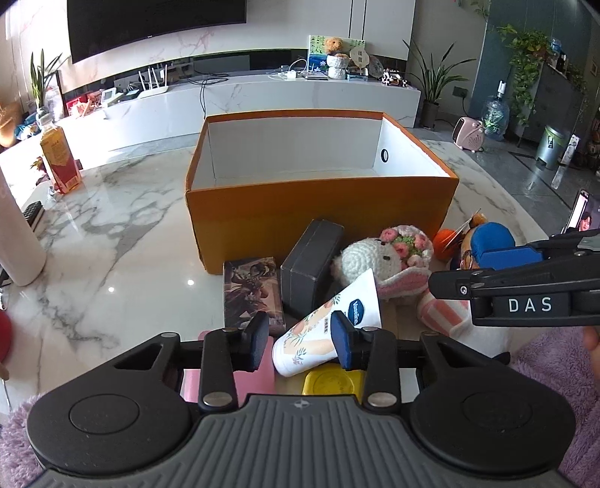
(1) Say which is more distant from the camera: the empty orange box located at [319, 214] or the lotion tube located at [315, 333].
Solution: the empty orange box
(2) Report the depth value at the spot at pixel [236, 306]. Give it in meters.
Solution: 0.261 m
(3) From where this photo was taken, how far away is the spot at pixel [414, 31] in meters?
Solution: 1.456 m
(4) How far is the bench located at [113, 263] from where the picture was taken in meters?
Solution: 0.319 m
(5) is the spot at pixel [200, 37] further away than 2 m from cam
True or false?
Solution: false
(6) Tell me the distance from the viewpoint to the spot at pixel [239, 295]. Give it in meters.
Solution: 0.270 m
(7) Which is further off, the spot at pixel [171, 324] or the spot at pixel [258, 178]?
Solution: the spot at pixel [258, 178]
